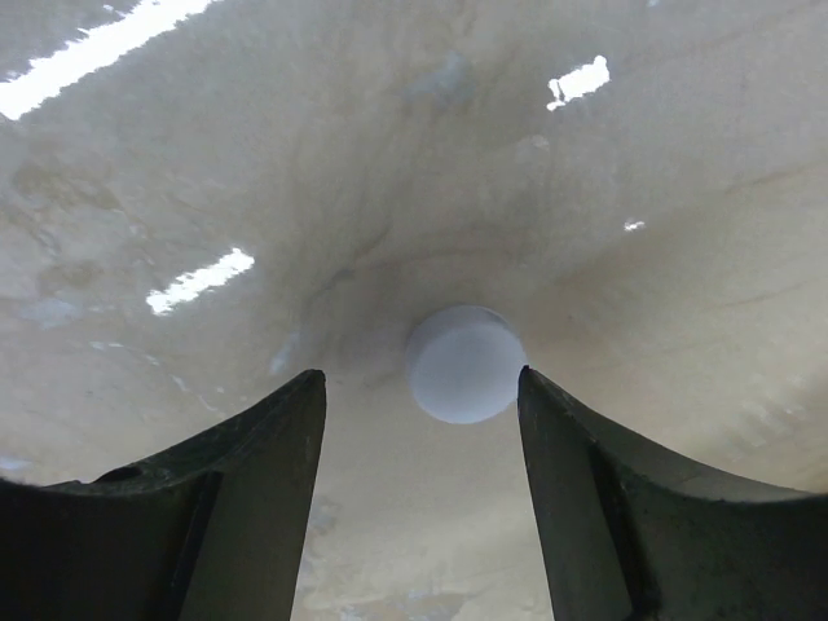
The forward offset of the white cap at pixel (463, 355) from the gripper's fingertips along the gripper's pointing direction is 1.6 cm.
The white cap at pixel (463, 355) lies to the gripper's right.
